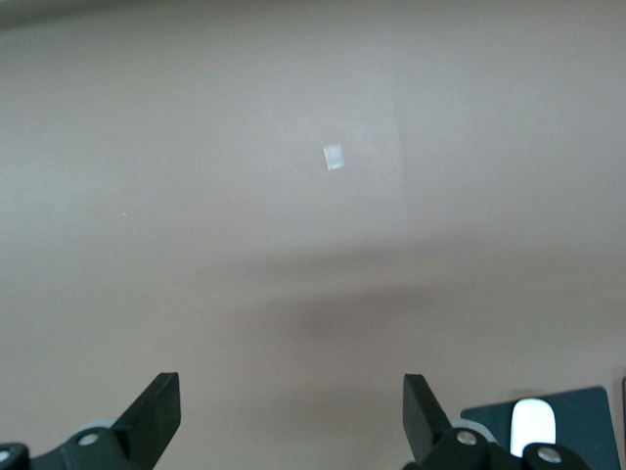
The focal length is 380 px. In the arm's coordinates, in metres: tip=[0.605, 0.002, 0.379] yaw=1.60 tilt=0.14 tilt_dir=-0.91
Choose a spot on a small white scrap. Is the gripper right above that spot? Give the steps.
Small white scrap: pixel (334, 154)
Where the gripper would land: (338, 236)
Error right in the picture ≈ -0.005 m
Error up in the picture ≈ 0.116 m
Picture right, in the arm's axes = (cos(yaw), sin(yaw)) = (cos(1.60), sin(1.60)) = (-0.029, 1.000)
Picture up, in the arm's axes = (-sin(yaw), cos(yaw)) = (-1.000, -0.029)
Move = error right * picture right + error up * picture up = -0.005 * (-0.029, 1.000) + 0.116 * (-1.000, -0.029) = (-0.116, -0.008) m
Goal = tip + move = (0.605, 0.002) + (-0.116, -0.008) = (0.489, -0.006) m
Length of the move = sqrt((-0.116)^2 + (-0.008)^2) = 0.116 m
Lined up (within 0.02 m)? 0.116 >= 0.02, so no
